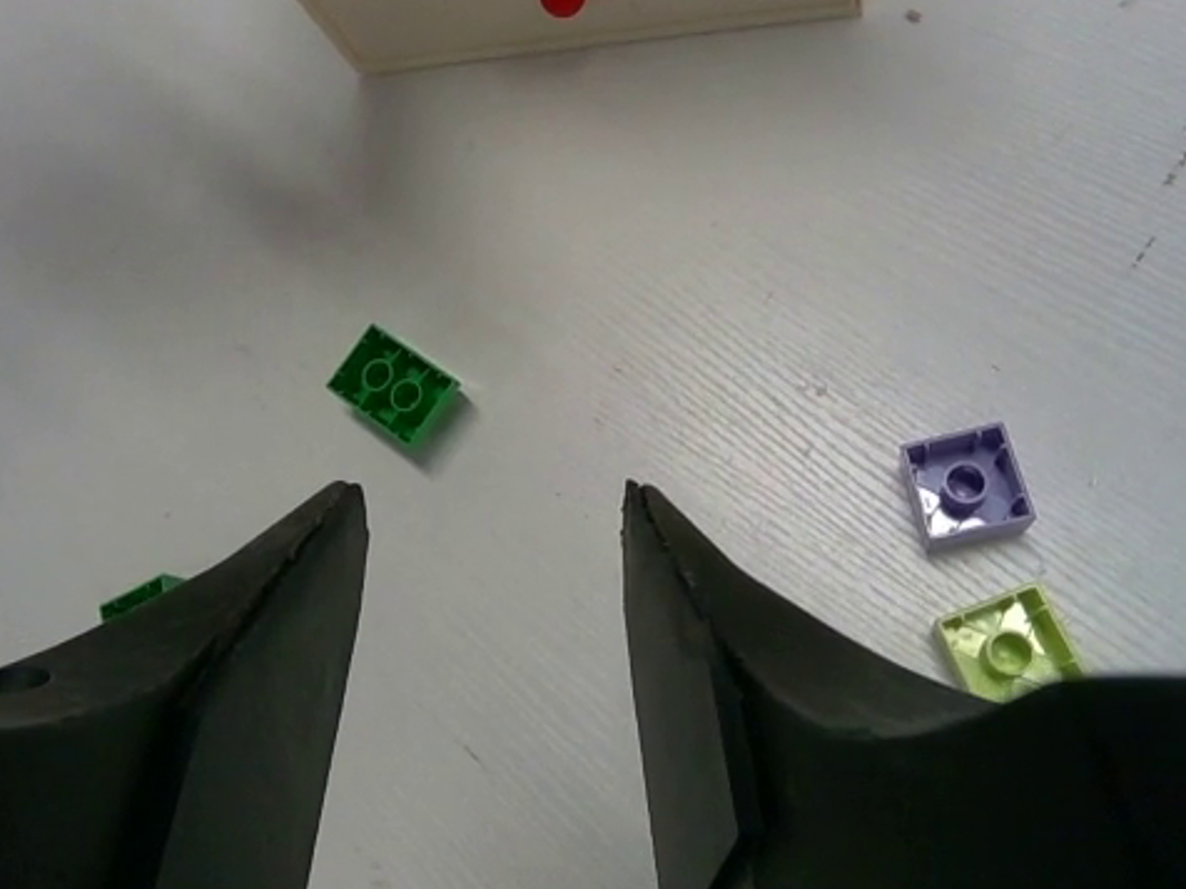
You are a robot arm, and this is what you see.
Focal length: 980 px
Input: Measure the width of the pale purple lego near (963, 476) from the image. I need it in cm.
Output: It measures about 3.2 cm.
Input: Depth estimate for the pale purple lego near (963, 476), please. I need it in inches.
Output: Looks like 12.0 in.
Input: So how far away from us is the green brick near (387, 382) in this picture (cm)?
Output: The camera is 37.9 cm from the green brick near (387, 382).
